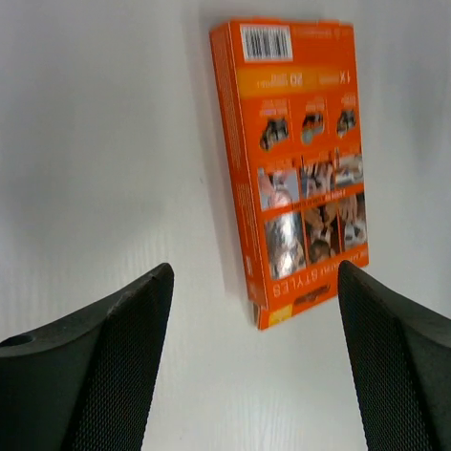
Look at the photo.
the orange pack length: 0.185 meters
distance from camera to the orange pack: 0.224 meters
